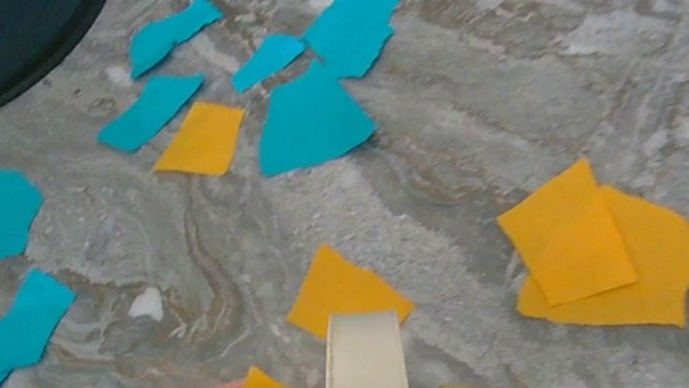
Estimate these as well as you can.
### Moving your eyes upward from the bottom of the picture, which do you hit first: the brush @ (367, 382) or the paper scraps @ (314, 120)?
the brush

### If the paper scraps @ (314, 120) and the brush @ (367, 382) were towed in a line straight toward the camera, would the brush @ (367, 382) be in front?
yes

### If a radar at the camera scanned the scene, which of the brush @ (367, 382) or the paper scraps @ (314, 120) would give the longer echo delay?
the paper scraps

